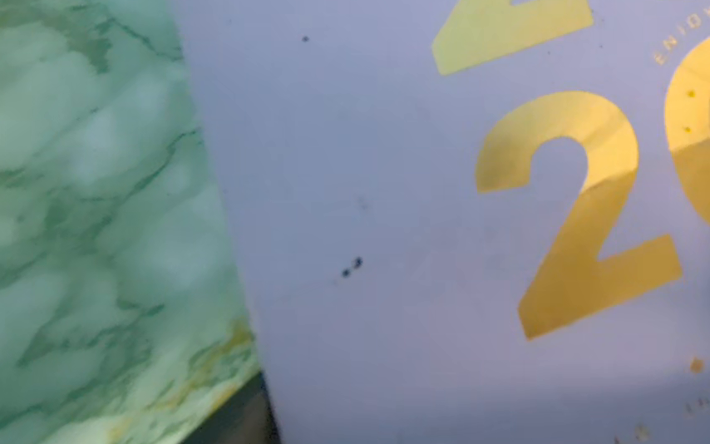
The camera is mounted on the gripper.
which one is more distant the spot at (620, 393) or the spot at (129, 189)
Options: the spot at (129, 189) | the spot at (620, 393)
the spot at (129, 189)
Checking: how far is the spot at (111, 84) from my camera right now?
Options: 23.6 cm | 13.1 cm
13.1 cm
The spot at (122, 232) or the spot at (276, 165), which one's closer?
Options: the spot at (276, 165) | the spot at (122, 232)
the spot at (276, 165)
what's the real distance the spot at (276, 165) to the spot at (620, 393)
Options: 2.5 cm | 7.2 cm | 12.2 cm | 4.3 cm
7.2 cm
